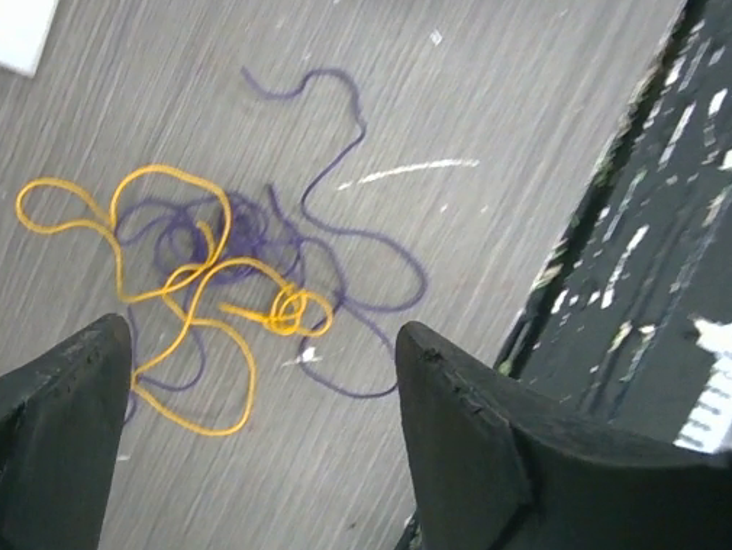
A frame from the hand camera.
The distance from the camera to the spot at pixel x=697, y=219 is 38.6 cm.
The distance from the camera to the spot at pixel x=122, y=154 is 32.8 cm.
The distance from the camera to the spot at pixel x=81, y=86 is 31.9 cm.
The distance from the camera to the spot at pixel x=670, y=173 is 38.2 cm.
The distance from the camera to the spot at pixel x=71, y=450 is 10.0 cm.
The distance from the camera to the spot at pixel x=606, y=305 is 38.5 cm.
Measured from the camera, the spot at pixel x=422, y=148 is 35.6 cm away.
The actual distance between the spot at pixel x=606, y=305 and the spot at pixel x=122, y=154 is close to 28.8 cm.
